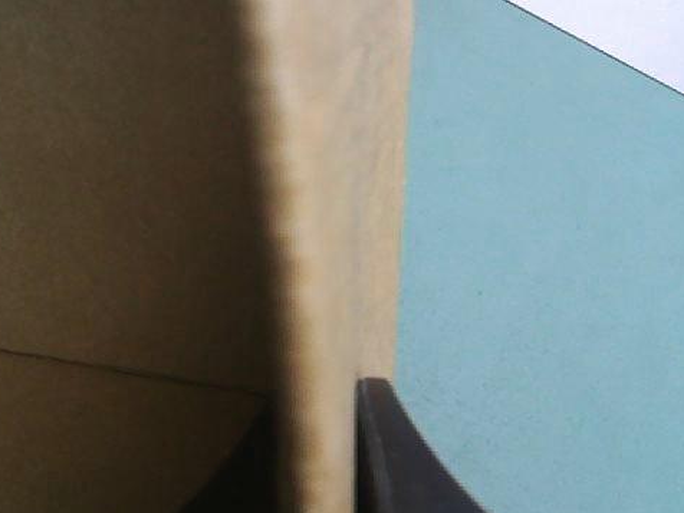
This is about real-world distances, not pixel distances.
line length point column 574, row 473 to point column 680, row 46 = 33.6 centimetres
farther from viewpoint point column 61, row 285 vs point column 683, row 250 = point column 683, row 250
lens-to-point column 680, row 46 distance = 55.3 centimetres
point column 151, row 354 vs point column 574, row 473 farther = point column 574, row 473
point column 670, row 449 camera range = 45.4 centimetres
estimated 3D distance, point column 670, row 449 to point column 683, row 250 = 13.5 centimetres
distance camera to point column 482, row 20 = 51.8 centimetres
